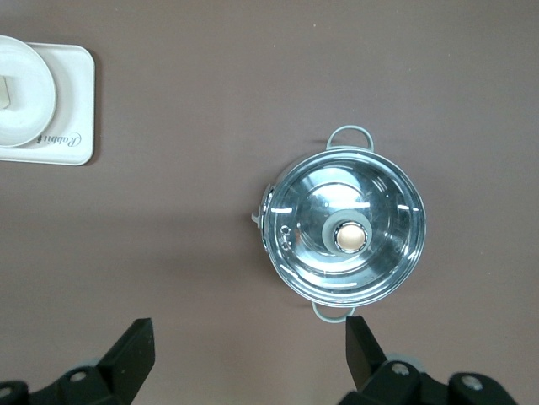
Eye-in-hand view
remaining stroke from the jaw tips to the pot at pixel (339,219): 28 cm
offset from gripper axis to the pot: 11 cm right, 1 cm up
